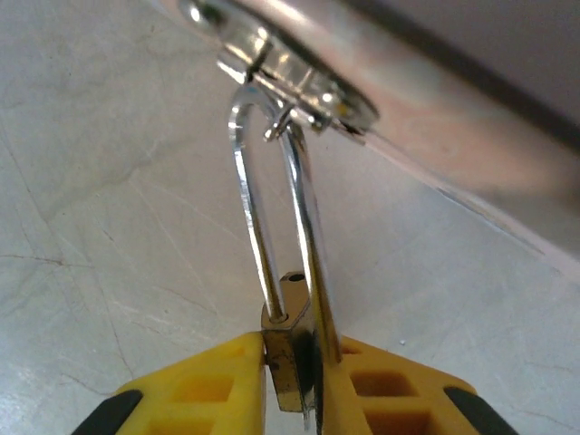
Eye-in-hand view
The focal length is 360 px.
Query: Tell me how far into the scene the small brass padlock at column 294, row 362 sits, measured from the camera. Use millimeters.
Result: around 85 millimeters
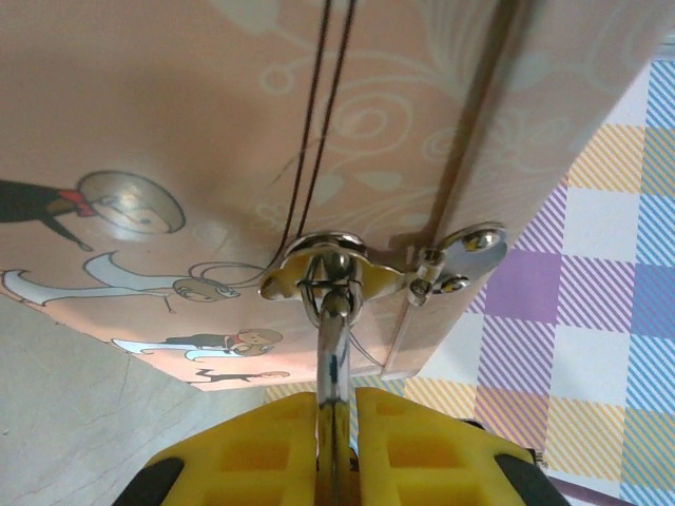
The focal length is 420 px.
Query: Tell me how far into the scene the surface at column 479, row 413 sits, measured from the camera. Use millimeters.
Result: around 510 millimeters
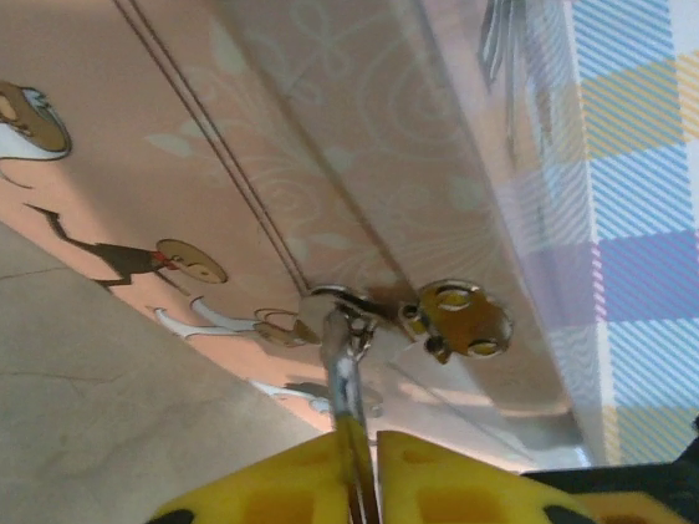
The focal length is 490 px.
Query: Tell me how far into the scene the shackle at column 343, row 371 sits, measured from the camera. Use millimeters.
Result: around 80 millimeters
